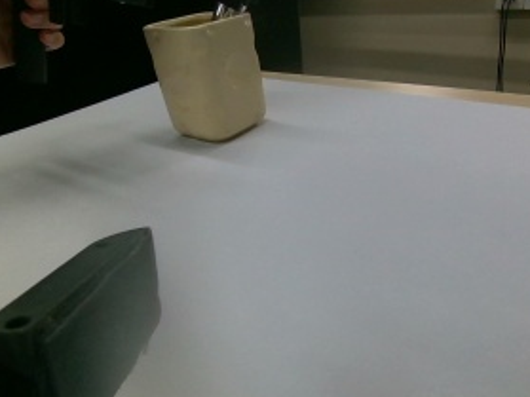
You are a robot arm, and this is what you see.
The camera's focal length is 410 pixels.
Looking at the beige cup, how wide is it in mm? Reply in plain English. About 97 mm.
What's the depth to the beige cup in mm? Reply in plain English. Maybe 357 mm.
